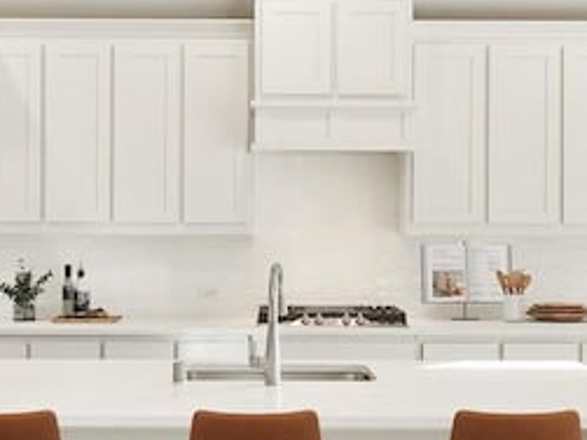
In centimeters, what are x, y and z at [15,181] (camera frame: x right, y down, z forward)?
(-145, -20, 635)

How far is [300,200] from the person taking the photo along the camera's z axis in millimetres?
6759

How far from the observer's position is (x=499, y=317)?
6.73 metres

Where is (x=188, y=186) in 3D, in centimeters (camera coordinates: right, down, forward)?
(-55, -17, 638)

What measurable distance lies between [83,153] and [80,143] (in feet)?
0.16

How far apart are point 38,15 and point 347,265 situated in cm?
215

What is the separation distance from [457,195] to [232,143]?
120 centimetres

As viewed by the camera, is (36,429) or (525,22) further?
(525,22)

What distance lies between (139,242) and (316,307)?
104 cm

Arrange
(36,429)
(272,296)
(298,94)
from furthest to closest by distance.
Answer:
(298,94)
(272,296)
(36,429)

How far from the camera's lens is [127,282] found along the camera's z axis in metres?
6.73

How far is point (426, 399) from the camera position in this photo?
136 inches

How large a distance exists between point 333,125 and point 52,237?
1688mm

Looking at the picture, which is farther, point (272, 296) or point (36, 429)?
point (272, 296)

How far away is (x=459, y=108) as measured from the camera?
645 cm

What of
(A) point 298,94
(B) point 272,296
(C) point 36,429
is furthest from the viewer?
(A) point 298,94

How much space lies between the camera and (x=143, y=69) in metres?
6.39

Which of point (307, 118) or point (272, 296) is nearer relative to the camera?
point (272, 296)

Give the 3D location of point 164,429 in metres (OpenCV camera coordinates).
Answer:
(-0.37, 0.60, 3.47)

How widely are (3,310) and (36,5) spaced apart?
1647mm

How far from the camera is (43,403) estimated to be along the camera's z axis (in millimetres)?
3332

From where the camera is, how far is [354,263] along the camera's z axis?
6.76 meters

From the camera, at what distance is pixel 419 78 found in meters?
6.42
